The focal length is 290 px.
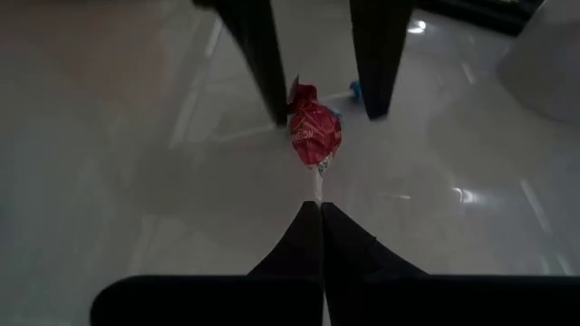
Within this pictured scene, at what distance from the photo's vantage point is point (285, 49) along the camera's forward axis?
10.15 inches

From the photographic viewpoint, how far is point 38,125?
16.0cm

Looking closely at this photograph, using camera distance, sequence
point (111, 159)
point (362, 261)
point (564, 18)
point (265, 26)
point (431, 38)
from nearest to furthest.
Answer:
point (362, 261) < point (265, 26) < point (111, 159) < point (564, 18) < point (431, 38)

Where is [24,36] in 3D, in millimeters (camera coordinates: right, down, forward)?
(-177, -85, 193)

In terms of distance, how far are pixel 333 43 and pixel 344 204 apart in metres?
0.17

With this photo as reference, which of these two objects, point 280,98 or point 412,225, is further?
point 412,225

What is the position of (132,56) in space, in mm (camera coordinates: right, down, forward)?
(-113, -77, 208)

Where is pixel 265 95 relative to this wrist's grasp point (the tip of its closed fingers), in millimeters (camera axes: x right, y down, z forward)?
(-21, -45, 2)

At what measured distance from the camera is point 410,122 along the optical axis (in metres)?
0.24

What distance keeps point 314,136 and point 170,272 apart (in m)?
0.09

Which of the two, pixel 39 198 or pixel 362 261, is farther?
pixel 39 198

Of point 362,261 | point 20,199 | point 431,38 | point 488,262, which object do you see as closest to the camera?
point 362,261

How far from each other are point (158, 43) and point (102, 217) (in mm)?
143

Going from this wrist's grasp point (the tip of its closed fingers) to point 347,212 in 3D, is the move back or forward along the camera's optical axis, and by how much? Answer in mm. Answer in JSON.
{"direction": "forward", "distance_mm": 68}

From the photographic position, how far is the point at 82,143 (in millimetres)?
160

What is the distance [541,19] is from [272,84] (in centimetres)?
33.0

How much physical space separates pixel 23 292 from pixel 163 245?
53mm

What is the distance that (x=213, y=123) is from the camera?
0.625 feet

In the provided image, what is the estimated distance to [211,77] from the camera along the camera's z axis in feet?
0.70

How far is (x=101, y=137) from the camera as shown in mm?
165

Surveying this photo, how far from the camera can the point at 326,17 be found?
30.9 cm

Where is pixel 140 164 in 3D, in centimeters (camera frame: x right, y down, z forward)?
(-8.3, 0.0, 16.1)

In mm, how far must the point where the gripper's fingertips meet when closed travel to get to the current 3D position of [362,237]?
34

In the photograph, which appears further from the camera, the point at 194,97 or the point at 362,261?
the point at 194,97

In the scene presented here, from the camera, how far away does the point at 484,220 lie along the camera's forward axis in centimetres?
19.9

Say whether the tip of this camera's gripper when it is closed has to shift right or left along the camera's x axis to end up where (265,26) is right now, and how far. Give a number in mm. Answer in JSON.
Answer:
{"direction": "left", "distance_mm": 20}

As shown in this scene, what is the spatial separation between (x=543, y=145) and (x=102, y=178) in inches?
13.94
